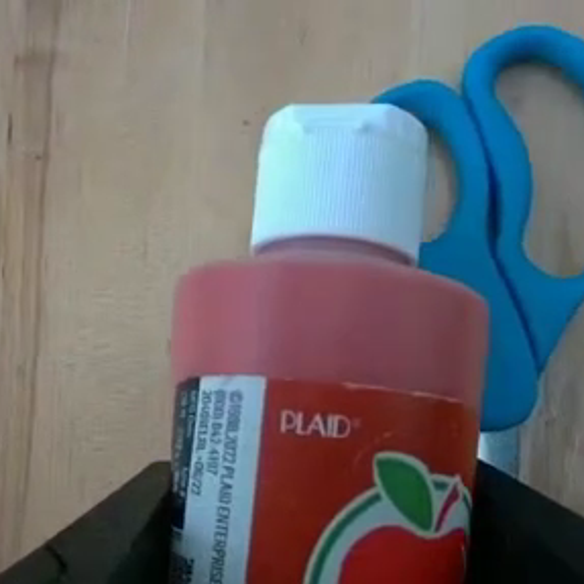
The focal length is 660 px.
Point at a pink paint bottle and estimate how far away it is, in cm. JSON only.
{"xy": [328, 340], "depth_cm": 7.7}
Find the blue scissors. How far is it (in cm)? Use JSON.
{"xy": [473, 253], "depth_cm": 12.1}
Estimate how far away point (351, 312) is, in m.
0.078
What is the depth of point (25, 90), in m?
0.146
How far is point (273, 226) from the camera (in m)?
0.093
